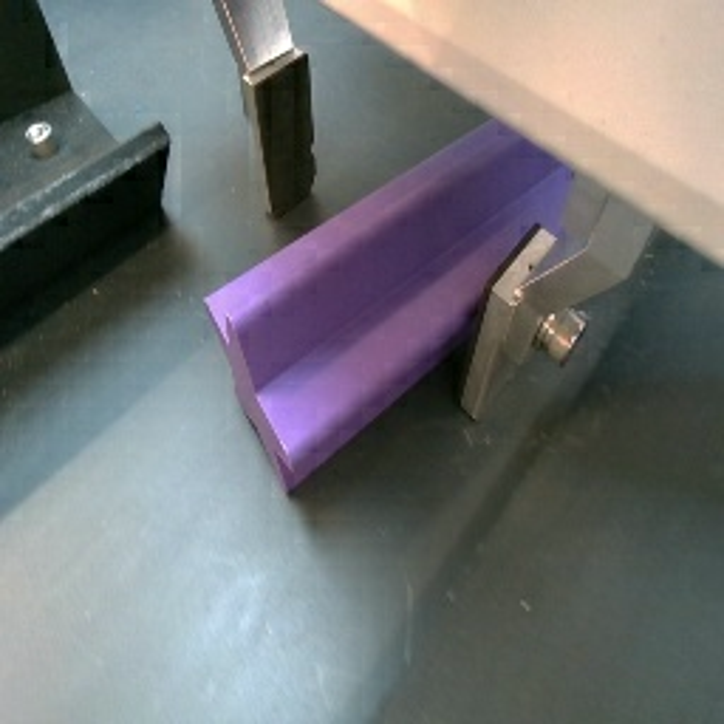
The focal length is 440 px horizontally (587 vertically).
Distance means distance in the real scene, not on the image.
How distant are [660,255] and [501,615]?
12.7 centimetres

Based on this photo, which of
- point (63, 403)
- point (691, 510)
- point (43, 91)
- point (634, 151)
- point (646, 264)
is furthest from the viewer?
point (43, 91)

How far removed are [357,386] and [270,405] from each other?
0.02m

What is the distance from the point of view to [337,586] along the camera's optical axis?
108 mm

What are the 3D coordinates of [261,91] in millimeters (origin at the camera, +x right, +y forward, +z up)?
(-31, 146, 67)

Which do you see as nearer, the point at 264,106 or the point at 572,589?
the point at 572,589

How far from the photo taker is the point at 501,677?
0.258 ft

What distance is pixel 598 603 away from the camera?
7.8 cm

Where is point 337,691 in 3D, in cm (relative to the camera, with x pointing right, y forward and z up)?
(-0.4, 9.8, -5.5)

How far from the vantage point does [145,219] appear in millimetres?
163

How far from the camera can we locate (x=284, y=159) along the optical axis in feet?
0.55

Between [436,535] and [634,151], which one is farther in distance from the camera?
[436,535]

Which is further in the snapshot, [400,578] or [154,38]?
[154,38]

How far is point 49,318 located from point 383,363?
11.4 cm

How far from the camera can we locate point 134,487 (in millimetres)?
119

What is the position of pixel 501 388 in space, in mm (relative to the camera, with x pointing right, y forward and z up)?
(45, 132, -6)

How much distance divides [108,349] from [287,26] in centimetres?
10.0

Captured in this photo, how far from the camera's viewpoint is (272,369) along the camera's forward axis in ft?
0.38

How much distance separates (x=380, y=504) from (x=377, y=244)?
0.05 m

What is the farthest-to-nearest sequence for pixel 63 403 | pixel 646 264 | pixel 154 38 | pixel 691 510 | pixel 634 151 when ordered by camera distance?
pixel 154 38
pixel 646 264
pixel 63 403
pixel 691 510
pixel 634 151

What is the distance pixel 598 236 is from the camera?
0.09 meters

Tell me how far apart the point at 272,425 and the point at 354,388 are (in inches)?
0.83

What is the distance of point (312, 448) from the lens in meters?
0.10
